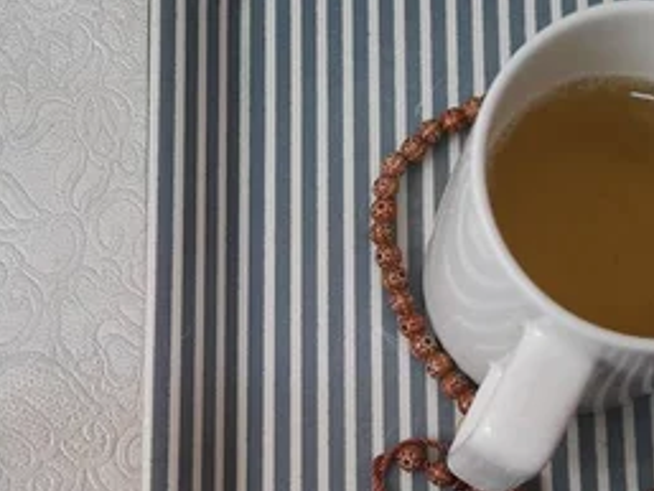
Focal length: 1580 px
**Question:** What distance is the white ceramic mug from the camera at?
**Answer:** 13.1 inches

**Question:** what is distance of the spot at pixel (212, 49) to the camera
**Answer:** 17.5 inches

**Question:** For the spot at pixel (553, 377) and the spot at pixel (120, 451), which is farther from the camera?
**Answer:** The spot at pixel (120, 451)

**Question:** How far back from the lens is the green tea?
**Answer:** 14.9 inches

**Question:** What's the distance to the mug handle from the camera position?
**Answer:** 13.2 inches

